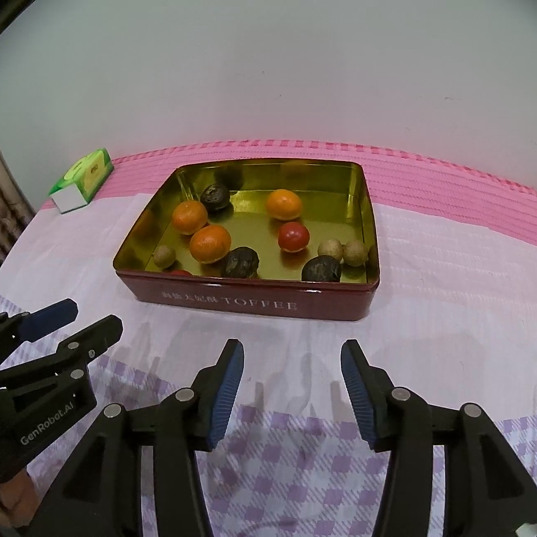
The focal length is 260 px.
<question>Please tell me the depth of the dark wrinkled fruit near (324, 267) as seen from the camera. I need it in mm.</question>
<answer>I'd say 207 millimetres.</answer>
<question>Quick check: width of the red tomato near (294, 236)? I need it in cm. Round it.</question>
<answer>Looks like 3 centimetres.</answer>
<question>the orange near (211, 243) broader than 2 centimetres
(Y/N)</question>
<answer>Y</answer>
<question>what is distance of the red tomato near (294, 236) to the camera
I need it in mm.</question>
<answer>I'd say 231 millimetres.</answer>
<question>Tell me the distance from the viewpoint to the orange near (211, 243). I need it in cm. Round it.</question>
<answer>Somewhere near 22 centimetres.</answer>
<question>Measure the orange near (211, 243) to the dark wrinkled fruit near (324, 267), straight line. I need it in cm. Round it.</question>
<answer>roughly 10 centimetres</answer>
